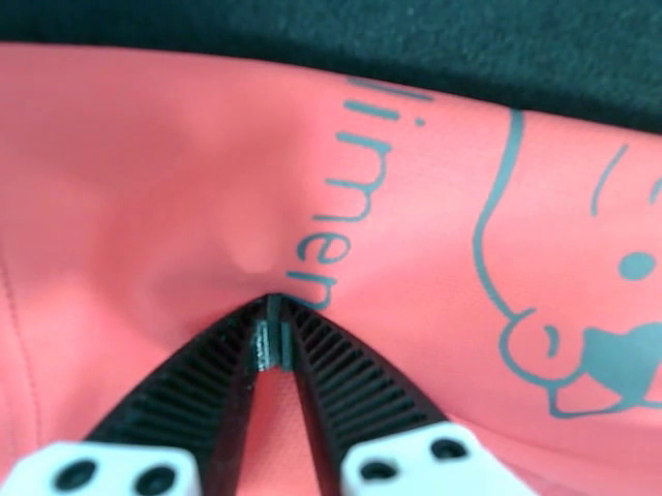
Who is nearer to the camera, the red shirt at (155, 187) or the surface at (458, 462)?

the surface at (458, 462)

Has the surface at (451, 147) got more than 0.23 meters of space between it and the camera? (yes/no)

no

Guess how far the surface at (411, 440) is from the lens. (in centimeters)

about 8.0 centimeters

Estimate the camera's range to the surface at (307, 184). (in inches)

about 4.5 inches

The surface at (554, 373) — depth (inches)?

about 5.2 inches

